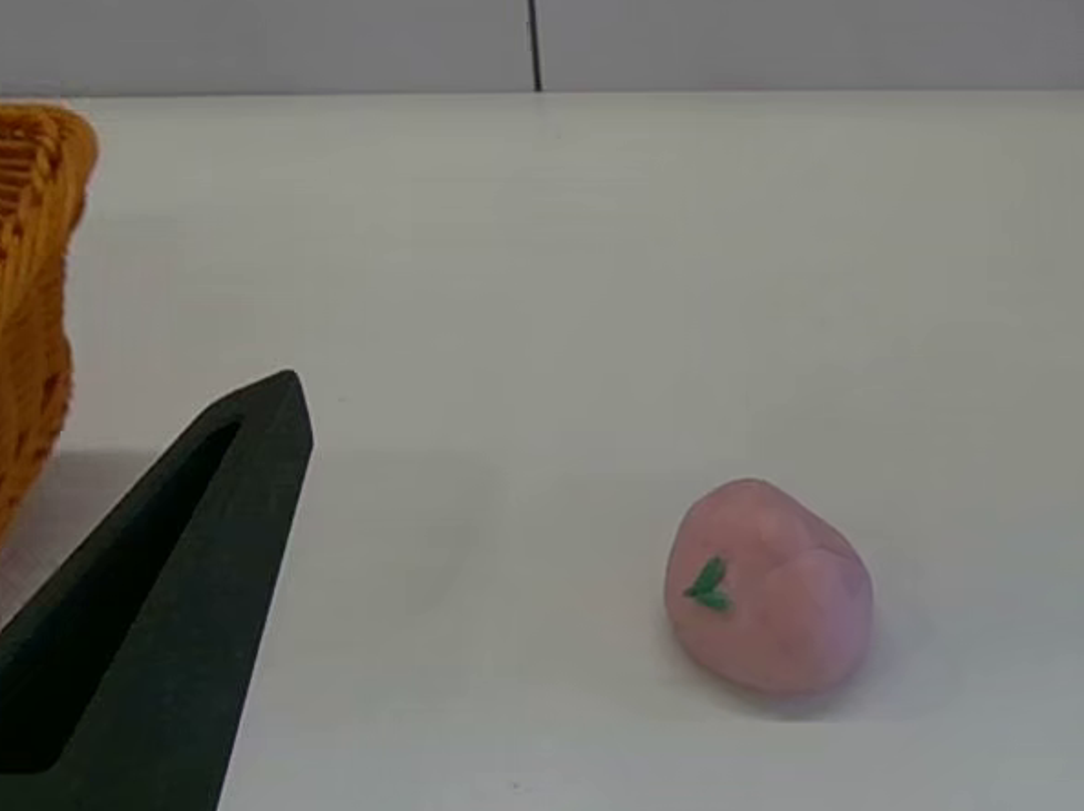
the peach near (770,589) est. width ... 6.6 cm
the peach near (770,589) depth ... 33.2 cm
